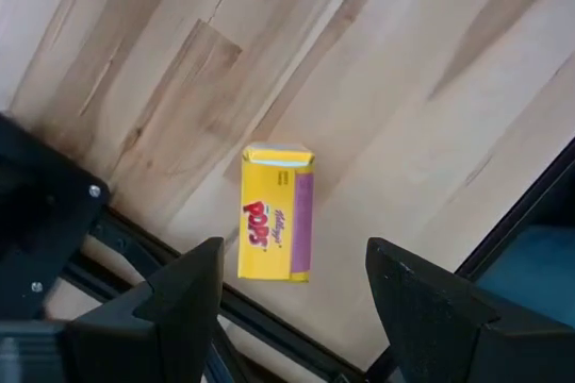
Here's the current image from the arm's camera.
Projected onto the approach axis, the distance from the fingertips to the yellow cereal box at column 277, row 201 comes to 7.1 cm.
